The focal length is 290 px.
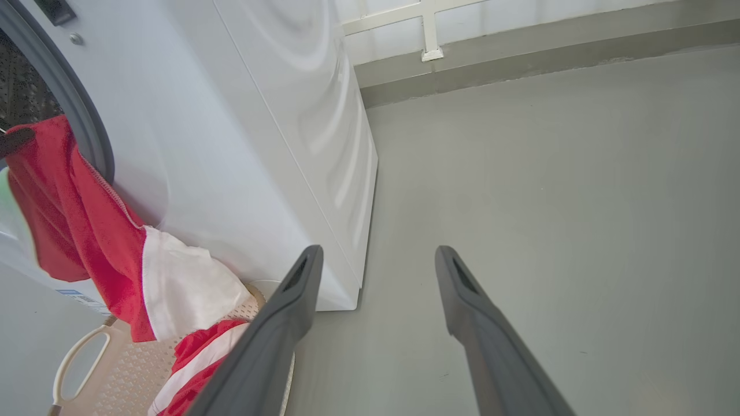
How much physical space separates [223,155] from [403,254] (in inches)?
14.08

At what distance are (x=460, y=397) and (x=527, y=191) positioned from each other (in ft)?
1.236

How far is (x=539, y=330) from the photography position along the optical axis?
1.212 ft

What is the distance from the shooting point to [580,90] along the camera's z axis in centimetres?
71.8

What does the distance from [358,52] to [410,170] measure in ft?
1.930

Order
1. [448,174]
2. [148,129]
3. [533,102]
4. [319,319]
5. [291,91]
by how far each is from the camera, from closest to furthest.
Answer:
[148,129] → [291,91] → [319,319] → [448,174] → [533,102]

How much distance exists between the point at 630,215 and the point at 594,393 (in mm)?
293

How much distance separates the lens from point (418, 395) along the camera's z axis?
35.6 cm

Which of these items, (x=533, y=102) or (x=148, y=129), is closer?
(x=148, y=129)

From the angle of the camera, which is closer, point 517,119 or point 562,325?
point 562,325

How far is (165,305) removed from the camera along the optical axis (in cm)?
31.3

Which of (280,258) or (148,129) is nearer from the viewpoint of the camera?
(148,129)

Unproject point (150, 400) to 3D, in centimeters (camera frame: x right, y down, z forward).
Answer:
(-33.0, 29.5, 41.5)

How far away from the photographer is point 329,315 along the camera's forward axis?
0.468 meters

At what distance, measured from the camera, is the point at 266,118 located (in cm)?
24.8

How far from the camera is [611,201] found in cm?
47.2

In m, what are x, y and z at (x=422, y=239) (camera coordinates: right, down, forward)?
(0.101, 0.062, 0.526)

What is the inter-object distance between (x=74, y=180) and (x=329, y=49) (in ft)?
1.163

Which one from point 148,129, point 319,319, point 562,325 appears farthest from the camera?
point 319,319

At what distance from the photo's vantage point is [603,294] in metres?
0.377

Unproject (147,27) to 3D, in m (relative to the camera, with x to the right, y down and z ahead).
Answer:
(-0.137, -0.111, 0.171)

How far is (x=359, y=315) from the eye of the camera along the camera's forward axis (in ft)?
1.490

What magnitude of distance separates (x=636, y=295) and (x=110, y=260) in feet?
2.104
